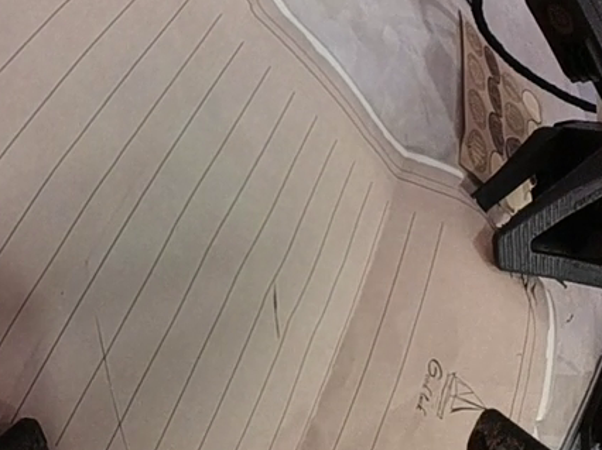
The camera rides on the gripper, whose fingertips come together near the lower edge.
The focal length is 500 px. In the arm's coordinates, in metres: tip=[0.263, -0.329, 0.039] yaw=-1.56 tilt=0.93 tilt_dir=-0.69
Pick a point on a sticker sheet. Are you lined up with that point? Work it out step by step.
Sticker sheet: pixel (492, 103)
Spot straight below the gripper: (173, 420)
Gap right in the picture: about 0.223 m
Gap up in the picture: about 0.144 m
Picture right, in the arm's axes = (cos(yaw), sin(yaw)) = (cos(-1.56), sin(-1.56)) = (0.011, -1.000)
Picture up, in the arm's axes = (-sin(yaw), cos(yaw)) = (1.000, 0.011)
Move = gap right * picture right + gap up * picture up = 0.223 * (0.011, -1.000) + 0.144 * (1.000, 0.011) = (0.146, -0.221) m
New position = tip + move = (0.263, -0.329) + (0.146, -0.221) = (0.409, -0.550) m
Length of the move = sqrt(0.146^2 + (-0.221)^2) = 0.265 m
Lined up (within 0.02 m)? 0.265 >= 0.02, so no
